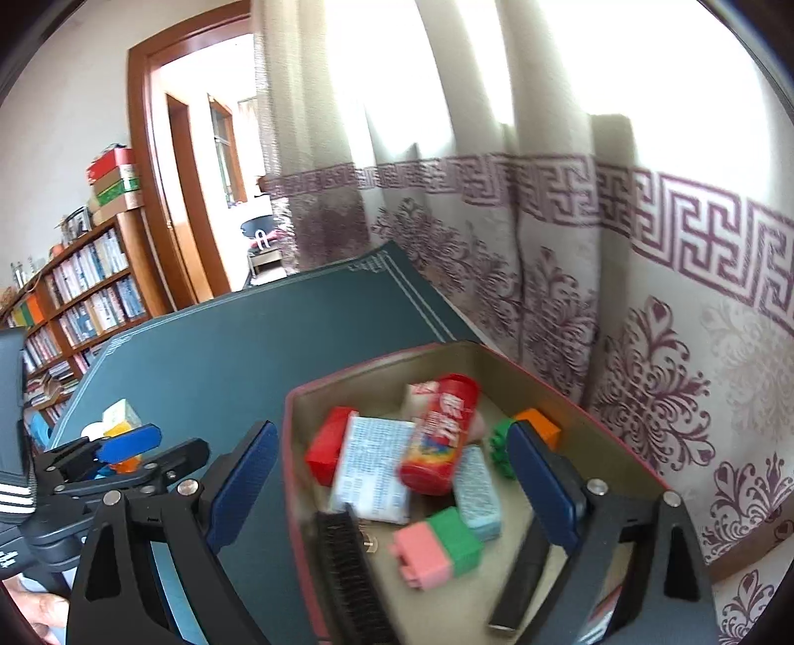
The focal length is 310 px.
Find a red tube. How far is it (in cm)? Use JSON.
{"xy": [439, 437], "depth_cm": 17.9}
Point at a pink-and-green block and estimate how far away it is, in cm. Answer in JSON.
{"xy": [437, 546], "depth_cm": 12.9}
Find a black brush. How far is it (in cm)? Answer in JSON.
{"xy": [348, 561], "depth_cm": 13.0}
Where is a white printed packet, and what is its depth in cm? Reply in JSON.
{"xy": [375, 469], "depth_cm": 18.8}
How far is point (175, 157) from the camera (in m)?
1.686
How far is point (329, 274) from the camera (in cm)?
60.3
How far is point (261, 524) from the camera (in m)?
0.198
